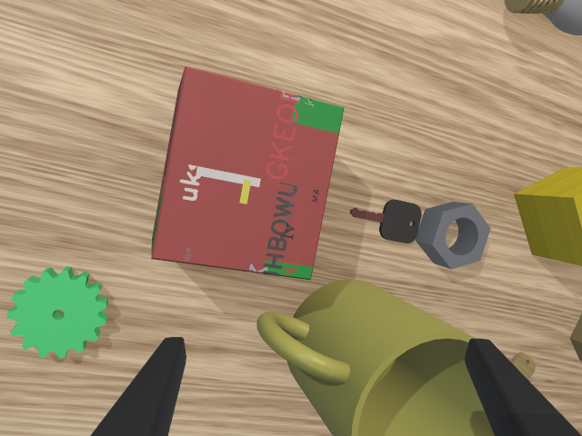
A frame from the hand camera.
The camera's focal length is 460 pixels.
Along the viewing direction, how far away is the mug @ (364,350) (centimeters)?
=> 20.8 cm
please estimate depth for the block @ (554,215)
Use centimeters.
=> 30.1 cm
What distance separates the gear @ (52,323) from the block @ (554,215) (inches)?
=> 12.2 in
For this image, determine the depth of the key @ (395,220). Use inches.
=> 11.7 in
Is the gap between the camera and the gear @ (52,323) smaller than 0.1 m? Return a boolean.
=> False
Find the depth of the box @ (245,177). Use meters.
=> 0.205 m
